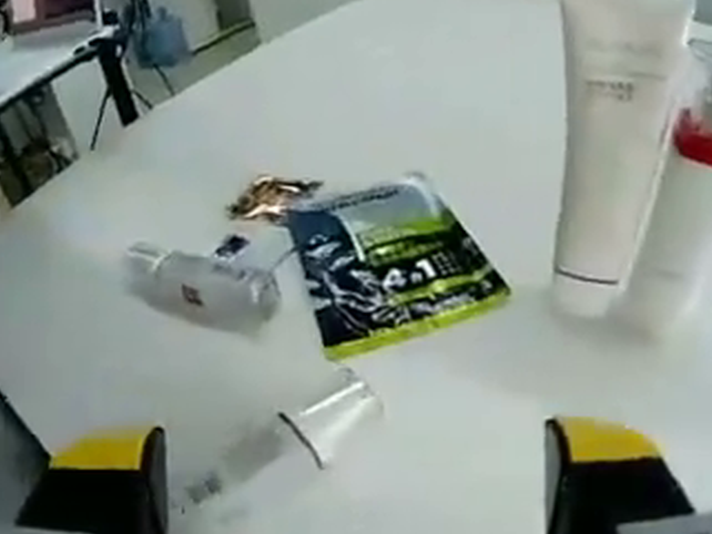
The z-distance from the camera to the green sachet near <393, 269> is 0.308 metres.
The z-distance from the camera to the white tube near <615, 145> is 0.183 metres.
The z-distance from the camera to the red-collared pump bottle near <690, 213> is 0.178 metres.
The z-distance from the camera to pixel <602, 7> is 0.151 metres.
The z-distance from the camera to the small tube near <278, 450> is 0.196 metres.
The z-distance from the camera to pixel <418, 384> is 0.245 metres.
